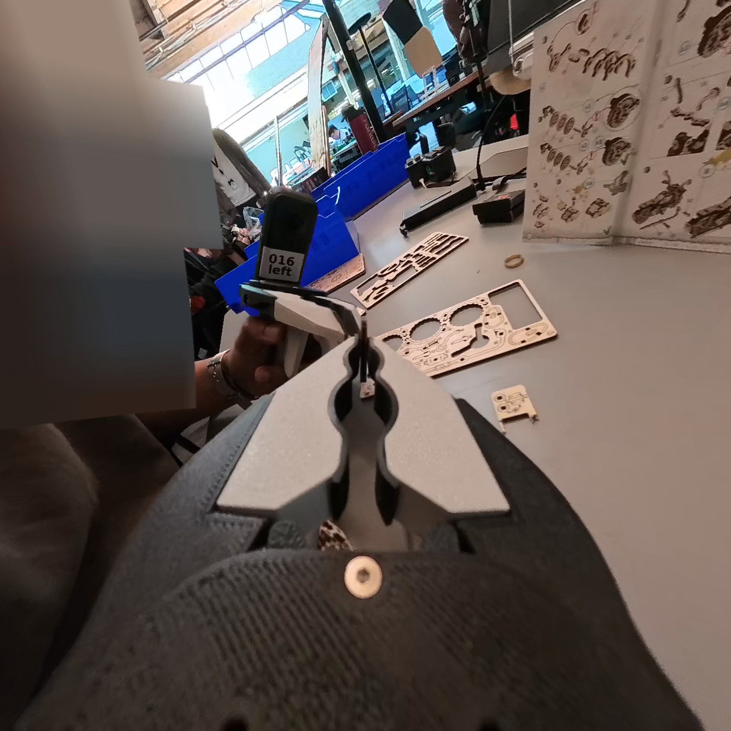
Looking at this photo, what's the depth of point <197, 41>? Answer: about 455.0 centimeters
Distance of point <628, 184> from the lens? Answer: about 23.8 centimeters
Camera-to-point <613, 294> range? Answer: about 22.5 centimeters
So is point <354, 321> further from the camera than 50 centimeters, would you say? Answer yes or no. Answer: no
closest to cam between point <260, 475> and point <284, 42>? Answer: point <260, 475>
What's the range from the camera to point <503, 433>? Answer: about 19.1 centimeters
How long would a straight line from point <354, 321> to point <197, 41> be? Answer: about 693.2 centimeters
